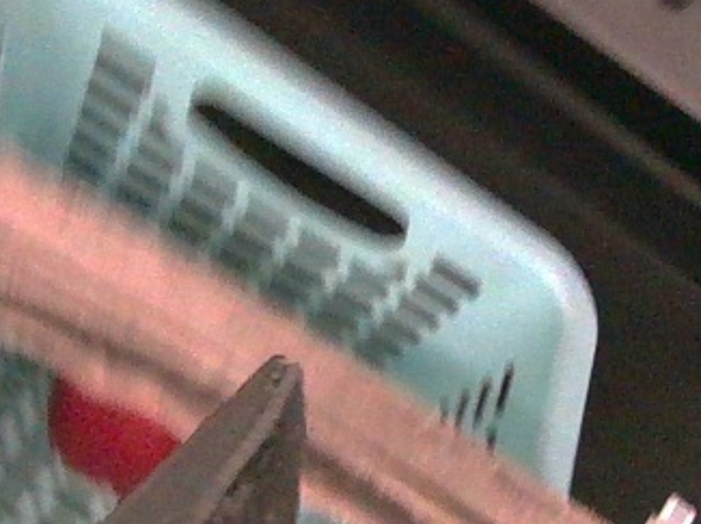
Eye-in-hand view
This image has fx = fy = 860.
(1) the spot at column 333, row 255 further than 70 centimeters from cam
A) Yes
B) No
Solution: B)
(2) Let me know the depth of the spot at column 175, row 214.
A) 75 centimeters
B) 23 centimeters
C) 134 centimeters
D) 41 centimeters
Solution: D)
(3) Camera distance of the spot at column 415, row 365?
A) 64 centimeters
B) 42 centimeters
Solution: B)
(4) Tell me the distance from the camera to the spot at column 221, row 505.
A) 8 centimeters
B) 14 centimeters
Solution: A)
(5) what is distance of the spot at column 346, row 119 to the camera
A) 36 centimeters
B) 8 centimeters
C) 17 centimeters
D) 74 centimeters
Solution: A)
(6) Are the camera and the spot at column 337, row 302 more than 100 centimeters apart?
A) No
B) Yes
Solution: A)
